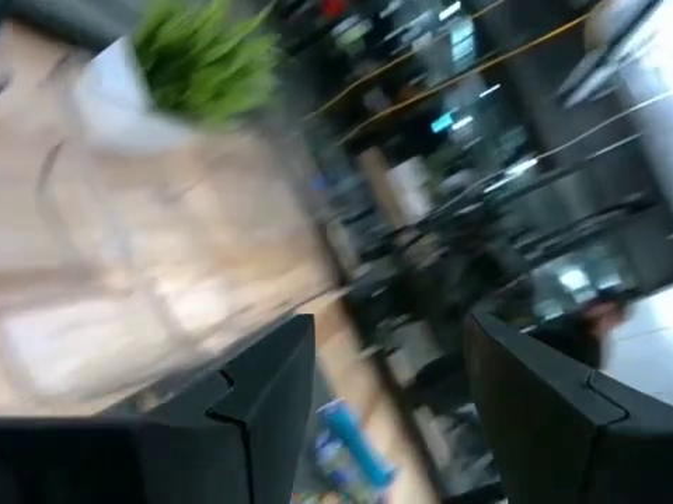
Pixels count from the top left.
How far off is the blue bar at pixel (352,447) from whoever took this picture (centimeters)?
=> Roughly 51.9cm
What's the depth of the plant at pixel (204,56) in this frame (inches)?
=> Roughly 13.9in
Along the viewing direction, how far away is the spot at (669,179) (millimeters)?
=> Roughly 2716mm
